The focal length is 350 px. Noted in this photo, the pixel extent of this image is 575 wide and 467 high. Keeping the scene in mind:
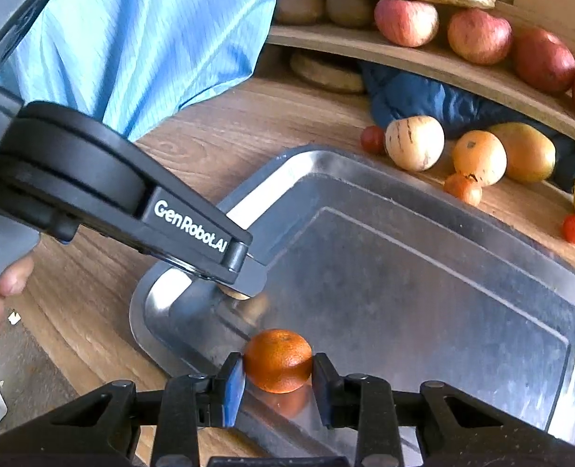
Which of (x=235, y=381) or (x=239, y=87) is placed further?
(x=239, y=87)

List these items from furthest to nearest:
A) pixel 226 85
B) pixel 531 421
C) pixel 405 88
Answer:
pixel 226 85 > pixel 405 88 > pixel 531 421

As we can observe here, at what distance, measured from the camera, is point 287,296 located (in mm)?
202

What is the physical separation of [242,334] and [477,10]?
1.130 feet

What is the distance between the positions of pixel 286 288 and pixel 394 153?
134 millimetres

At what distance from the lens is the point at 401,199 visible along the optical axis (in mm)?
242

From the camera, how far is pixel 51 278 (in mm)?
221

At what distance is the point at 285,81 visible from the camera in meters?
0.399

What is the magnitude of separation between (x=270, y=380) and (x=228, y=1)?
1.152ft

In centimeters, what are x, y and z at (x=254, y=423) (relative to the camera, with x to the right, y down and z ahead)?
(-1.5, 8.7, 14.4)

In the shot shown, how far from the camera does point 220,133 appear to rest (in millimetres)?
327

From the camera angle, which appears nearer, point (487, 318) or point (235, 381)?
point (235, 381)

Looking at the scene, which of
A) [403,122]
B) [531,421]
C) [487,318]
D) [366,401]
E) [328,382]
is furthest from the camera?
[403,122]

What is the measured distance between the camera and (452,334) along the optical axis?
0.177 m

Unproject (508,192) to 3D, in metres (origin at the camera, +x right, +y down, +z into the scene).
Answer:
(0.186, -0.040, 0.254)

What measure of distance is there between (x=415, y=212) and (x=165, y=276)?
0.172 metres

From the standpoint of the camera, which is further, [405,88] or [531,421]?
[405,88]

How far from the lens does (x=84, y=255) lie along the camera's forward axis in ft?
0.769

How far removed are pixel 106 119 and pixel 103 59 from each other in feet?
0.216

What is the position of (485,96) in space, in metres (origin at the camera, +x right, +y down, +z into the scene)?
(0.174, -0.126, 0.258)

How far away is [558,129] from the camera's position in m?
0.227

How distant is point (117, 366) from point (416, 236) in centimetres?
20.6

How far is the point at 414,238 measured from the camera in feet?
0.734
